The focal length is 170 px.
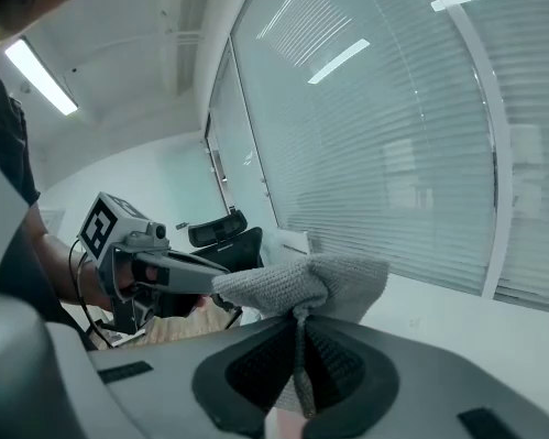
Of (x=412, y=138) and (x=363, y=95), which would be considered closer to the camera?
(x=412, y=138)

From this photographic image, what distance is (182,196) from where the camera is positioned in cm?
250.1

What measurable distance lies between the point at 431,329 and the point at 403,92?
545 millimetres

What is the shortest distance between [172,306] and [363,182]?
0.55 metres

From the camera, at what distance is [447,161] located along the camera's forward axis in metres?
0.24

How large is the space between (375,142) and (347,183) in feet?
0.56

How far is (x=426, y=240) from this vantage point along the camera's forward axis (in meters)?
0.33

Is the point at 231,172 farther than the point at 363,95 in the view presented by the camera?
Yes

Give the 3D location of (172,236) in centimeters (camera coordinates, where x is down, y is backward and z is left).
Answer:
(23.5, -243.0, 158.2)

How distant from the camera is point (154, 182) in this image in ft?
7.69

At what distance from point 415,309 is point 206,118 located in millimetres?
2751

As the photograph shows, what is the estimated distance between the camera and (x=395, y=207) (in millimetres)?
398

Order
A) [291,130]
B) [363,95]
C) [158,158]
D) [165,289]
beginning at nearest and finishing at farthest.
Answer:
[165,289] → [363,95] → [291,130] → [158,158]

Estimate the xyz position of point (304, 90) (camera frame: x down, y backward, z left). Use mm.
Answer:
(-504, -556, -97)

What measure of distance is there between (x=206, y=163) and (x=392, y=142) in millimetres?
2791

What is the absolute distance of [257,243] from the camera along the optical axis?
3.685 ft

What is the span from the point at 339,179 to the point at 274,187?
1.659 ft

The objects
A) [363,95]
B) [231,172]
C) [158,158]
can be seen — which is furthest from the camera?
[158,158]

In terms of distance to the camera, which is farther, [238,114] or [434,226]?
[238,114]

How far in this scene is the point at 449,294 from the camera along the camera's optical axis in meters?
0.25

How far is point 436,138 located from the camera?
0.25m

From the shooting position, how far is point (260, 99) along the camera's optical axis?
0.85 metres

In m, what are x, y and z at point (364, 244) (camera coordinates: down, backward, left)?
(0.091, -0.544, -0.327)
